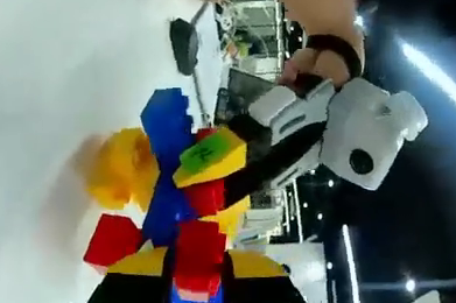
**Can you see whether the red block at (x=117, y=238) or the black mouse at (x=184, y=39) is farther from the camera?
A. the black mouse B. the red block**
A

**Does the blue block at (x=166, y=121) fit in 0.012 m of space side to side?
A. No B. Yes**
A

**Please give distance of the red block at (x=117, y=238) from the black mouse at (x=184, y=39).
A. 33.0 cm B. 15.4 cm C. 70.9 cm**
A

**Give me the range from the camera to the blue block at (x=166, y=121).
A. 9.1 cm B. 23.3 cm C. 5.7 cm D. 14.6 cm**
D

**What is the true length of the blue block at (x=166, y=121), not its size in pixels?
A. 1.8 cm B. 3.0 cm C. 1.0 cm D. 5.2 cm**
D

